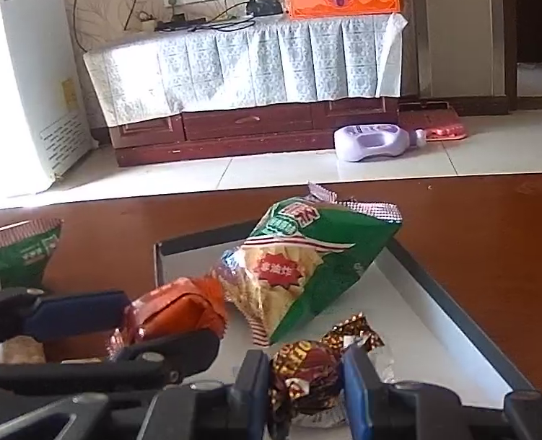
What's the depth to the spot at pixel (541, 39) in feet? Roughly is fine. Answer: 10
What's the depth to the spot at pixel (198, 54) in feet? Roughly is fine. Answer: 6
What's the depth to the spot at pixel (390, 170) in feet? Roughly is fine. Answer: 6
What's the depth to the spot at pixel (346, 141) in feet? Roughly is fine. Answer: 6
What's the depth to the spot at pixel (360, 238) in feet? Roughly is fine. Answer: 1
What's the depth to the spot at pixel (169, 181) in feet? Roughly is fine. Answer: 7
